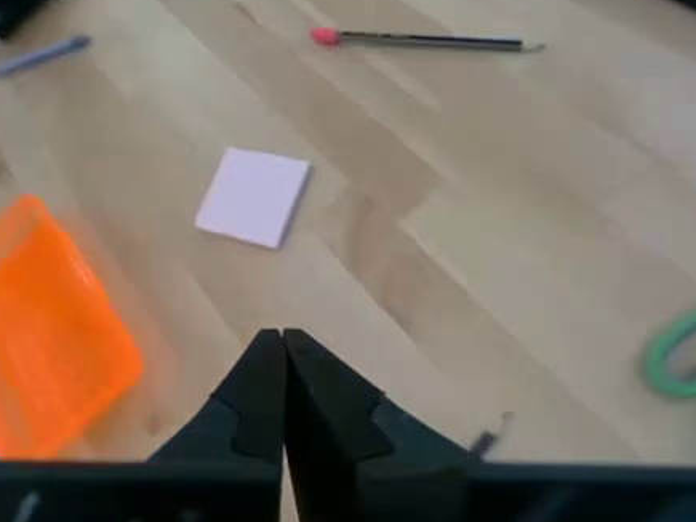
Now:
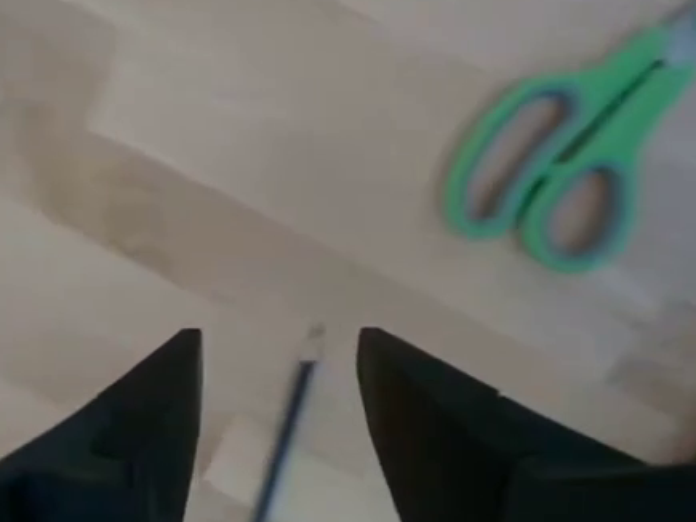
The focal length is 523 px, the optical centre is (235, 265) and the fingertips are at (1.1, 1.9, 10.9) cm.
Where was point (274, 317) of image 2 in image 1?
[477, 391]
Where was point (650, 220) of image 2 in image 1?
out of view
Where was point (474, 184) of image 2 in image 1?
[678, 359]
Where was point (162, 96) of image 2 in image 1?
[456, 224]
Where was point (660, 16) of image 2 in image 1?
out of view
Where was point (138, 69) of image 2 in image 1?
[447, 205]
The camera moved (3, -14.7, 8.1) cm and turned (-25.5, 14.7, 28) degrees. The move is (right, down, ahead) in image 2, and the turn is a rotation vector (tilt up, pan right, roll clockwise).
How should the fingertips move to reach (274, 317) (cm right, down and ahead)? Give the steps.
Match in image 1: (477, 391)
Lens distortion: small
Corrected for the turn = (477, 391) rotated by (25.5, -14.7, -28) degrees = (310, 70)
Shift in y = 70 - 317 = -247 px
Pixels from centre = 70 - 265 = -195 px
Depth = (focal length * move down - pixels from centre * move ahead) / shift = (523 * (-14.7) - (-195) * 8.1) / (-247) = (-7688.1 - (-1579.5)) / (-247) = -6108.6 / (-247) = 24.7 cm
Right of the camera = (x - centre x) * depth / focal length = (274 - 235) * 24.7 / 523 = 1.8 cm
Down from the camera = (y - centre y) * depth / focal length = (317 - 265) * 24.7 / 523 = 2.5 cm
Offset = (right, down, depth) - fingertips = (1.8, 2.5, 24.7) - (1.1, 1.9, 10.9) = (0.7, 0.6, 13.8) cm
Between the fingers? no
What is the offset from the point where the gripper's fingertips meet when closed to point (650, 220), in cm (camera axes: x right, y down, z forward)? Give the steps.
Match in image 1: out of view, so can't triangulate
Estimated depth ~ 21.5 cm
Right of the camera ~ 17.3 cm
Down from the camera ~ -1.9 cm
Offset = (right, down, depth) - fingertips = (17.3, -1.9, 21.5) - (1.1, 1.9, 10.9) = (16.2, -3.8, 10.6) cm
Between the fingers? no
